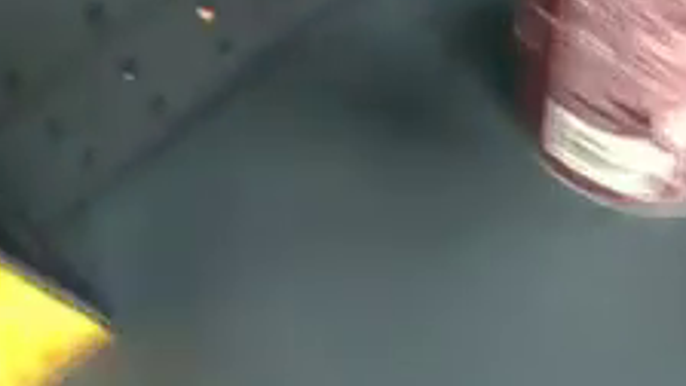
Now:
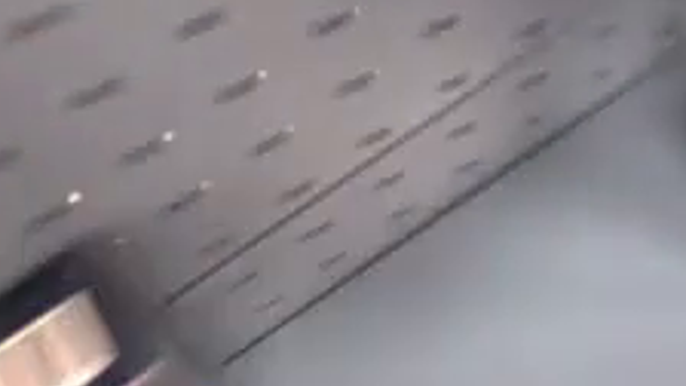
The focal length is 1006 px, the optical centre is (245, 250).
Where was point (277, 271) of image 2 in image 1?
[92, 123]
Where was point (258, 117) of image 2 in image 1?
out of view
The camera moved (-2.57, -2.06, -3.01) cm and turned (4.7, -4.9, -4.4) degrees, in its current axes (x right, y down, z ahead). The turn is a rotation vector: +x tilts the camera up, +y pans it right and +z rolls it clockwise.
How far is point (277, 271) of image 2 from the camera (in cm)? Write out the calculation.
Match in image 1: (92, 123)
Lens distortion: small
Without the rotation = (92, 123) rotated by (-4.7, 4.9, 4.4) degrees = (187, 199)
Shift in x = 187 - 277 = -90 px
Pixels from centre = 187 - 245 = -58 px
Depth = (focal length * move right - pixels from centre * move ahead) / shift = (1006 * (-2.57) - (-58) * (-3.01)) / (-90) = (-2585.42 - 174.58) / (-90) = -2760 / (-90) = 30.7 cm
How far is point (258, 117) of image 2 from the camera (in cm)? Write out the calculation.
Match in image 1: out of view, so can't triangulate
Depth by eye: about 24.9 cm
